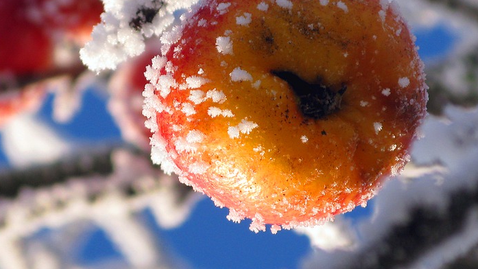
What distance separates the orange frosted apple from the camera, in cm? -> About 17.4cm from the camera.
